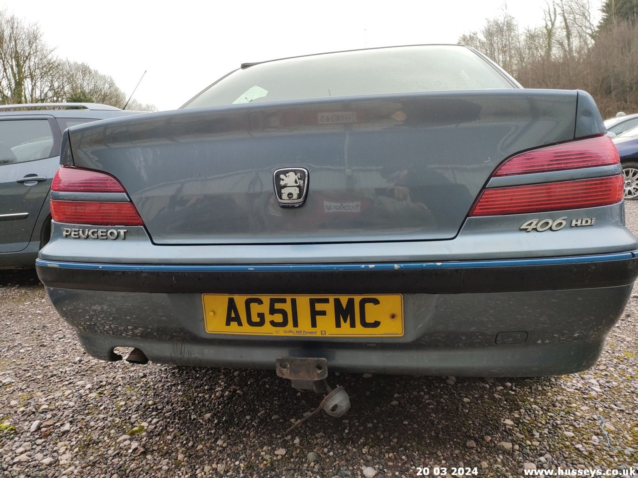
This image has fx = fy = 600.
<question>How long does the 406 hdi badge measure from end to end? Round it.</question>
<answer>0.2 meters</answer>
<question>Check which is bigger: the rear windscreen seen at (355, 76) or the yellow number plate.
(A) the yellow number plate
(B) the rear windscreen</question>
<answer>(B) the rear windscreen</answer>
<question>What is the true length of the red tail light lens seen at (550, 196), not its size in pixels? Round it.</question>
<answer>0.4 meters</answer>
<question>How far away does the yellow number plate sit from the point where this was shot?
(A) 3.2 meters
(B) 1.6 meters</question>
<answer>(B) 1.6 meters</answer>
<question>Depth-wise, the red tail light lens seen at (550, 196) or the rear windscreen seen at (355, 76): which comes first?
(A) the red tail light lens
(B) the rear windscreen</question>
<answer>(A) the red tail light lens</answer>
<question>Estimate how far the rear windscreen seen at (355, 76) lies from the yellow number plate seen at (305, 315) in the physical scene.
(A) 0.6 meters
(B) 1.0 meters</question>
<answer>(B) 1.0 meters</answer>
